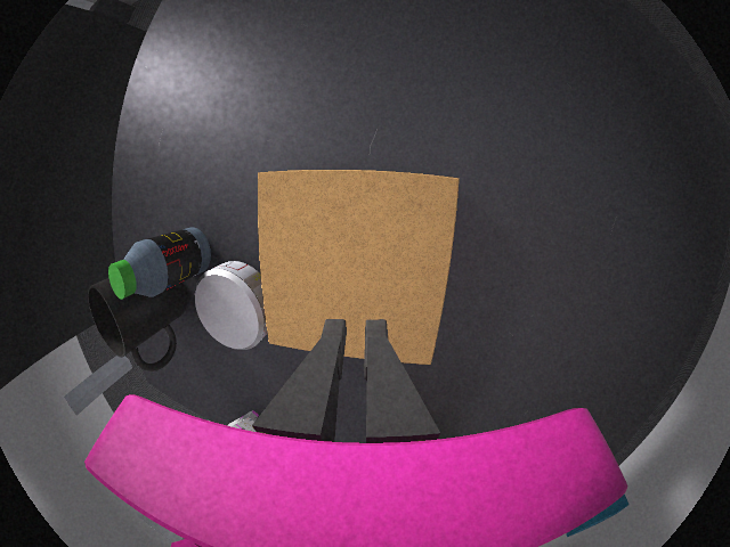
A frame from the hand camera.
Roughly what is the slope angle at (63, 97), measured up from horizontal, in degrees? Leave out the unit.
90

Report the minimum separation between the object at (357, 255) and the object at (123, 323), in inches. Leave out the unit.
5.5

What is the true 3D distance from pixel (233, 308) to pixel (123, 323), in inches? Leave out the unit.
4.8

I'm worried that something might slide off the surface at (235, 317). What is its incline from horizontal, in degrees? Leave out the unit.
0

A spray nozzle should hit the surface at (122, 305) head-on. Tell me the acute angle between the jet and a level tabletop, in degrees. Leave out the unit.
0

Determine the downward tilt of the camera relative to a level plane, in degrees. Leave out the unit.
71

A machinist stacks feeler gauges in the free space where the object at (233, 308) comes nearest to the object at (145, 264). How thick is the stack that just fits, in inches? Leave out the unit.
0.5

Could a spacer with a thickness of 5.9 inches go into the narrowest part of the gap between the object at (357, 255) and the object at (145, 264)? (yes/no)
No

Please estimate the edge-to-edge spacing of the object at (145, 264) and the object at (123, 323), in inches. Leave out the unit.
0.8

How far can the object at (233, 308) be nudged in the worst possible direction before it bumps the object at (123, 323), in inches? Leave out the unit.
1.9

